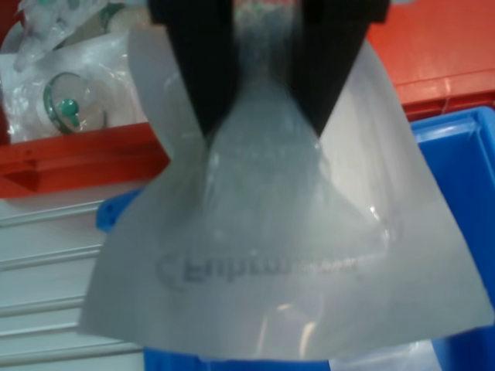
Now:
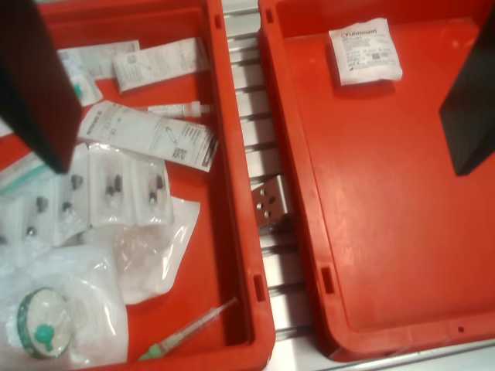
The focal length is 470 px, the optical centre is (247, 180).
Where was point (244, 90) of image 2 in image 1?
out of view
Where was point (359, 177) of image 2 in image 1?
out of view
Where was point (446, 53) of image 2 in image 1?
out of view
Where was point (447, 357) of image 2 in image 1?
out of view
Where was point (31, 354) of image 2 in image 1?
[58, 129]
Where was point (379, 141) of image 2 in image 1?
out of view
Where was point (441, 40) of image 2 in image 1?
out of view
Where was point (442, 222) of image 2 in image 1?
out of view
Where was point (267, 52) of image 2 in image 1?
out of view
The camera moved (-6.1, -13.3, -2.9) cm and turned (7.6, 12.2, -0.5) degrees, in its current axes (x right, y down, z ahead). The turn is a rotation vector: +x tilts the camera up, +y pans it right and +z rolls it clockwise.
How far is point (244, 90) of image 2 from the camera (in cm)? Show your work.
Match in image 1: out of view, so can't triangulate
Depth by eye ≈ 55.9 cm
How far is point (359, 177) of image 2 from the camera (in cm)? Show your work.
Match in image 1: out of view, so can't triangulate
Depth by eye ≈ 50.3 cm
